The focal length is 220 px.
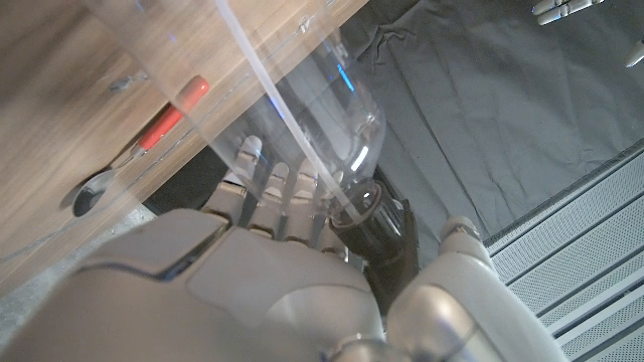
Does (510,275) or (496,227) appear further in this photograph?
(510,275)

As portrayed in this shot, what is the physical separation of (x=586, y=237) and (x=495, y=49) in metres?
1.270

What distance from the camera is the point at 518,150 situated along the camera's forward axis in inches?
28.25

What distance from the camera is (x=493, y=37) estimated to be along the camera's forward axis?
1.956ft

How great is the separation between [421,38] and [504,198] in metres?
0.575

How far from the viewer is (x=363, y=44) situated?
57.4 centimetres

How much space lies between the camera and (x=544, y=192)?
77.9 cm

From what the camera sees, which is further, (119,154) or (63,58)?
(119,154)

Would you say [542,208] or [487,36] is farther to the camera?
[542,208]

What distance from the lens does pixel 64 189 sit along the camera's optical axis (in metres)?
0.202

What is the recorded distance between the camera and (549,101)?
0.666 m

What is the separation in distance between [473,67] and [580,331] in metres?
1.284

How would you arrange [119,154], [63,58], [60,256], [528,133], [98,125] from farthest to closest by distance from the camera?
[528,133] → [60,256] → [119,154] → [98,125] → [63,58]

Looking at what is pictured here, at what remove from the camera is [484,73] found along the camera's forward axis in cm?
62.8

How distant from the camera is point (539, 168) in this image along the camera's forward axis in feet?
2.446

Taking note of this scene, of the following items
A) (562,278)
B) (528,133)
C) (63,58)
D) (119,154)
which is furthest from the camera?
(562,278)

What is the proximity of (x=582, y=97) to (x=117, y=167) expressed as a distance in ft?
3.605

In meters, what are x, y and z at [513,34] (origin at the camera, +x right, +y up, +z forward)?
(0.502, 0.381, 0.598)

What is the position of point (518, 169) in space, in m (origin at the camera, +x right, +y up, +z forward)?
(0.640, 0.060, 0.742)

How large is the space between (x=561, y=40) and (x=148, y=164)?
3.313 ft

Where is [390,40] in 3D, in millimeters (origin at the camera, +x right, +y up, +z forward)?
(168, 354, 577)

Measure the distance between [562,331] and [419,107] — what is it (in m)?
1.292

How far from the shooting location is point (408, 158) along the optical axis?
69.3 cm
